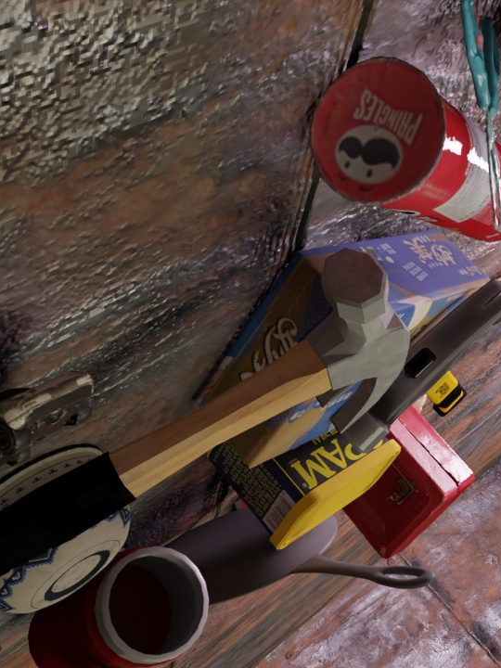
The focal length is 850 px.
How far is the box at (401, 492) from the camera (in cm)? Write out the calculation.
Edge pixels: (356, 527), (445, 440)
True size: about 14.3 cm
Apparent size = sqrt((445 - 356)^2 + (527 - 440)^2) = 124 px
Distance = focal length * true size / apparent size = 850 * 14.3 / 124 = 98.0 cm
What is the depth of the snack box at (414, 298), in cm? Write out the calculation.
Edge pixels: (229, 441), (446, 236)
True size: about 23.0 cm
Apparent size = sqrt((446 - 229)^2 + (441 - 236)^2) = 299 px
Distance = focal length * true size / apparent size = 850 * 23.0 / 299 = 65.4 cm
